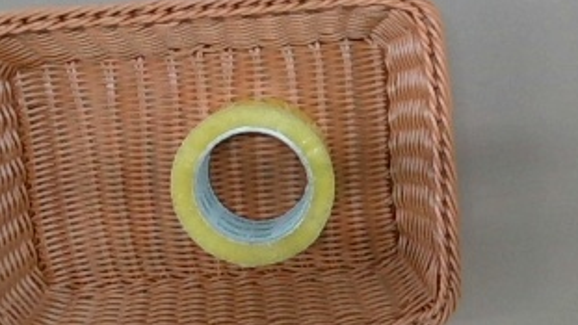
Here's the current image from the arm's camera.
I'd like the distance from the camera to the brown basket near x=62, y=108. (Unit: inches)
21 inches

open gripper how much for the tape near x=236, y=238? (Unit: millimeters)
108 millimeters

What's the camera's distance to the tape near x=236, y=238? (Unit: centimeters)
49 centimeters

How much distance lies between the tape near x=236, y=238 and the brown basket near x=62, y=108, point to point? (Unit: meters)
0.16 meters

